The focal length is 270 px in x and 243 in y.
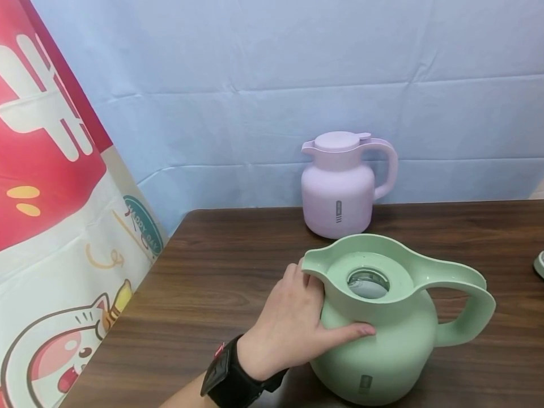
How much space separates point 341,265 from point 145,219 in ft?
2.229

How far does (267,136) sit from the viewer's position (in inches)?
24.76

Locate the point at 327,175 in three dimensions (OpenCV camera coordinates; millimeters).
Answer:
(111, -64, 540)

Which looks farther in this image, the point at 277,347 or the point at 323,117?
the point at 323,117

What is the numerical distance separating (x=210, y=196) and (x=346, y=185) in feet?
1.387

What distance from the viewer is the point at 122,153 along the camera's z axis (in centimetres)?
65.0

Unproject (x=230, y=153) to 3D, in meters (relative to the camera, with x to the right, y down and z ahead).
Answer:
(-0.103, -0.141, 0.679)

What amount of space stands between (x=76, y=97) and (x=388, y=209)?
73.2 cm

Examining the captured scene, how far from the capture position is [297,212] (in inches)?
29.61

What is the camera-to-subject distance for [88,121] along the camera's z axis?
541 millimetres

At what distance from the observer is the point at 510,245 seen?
54.7cm

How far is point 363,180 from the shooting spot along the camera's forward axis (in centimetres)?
54.7

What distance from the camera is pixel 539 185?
612 millimetres

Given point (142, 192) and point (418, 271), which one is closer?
point (418, 271)

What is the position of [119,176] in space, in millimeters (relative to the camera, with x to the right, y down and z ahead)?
(-396, -79, 710)

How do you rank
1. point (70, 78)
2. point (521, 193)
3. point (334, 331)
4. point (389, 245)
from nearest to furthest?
point (334, 331) < point (389, 245) < point (70, 78) < point (521, 193)

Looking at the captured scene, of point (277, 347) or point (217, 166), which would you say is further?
point (217, 166)

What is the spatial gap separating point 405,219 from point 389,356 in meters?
0.448

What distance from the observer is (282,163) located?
686mm

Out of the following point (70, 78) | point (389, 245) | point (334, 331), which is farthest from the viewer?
point (70, 78)

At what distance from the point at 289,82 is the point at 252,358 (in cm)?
51.6

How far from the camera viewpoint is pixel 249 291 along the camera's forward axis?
1.851 ft

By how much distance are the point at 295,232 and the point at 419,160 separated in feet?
1.146
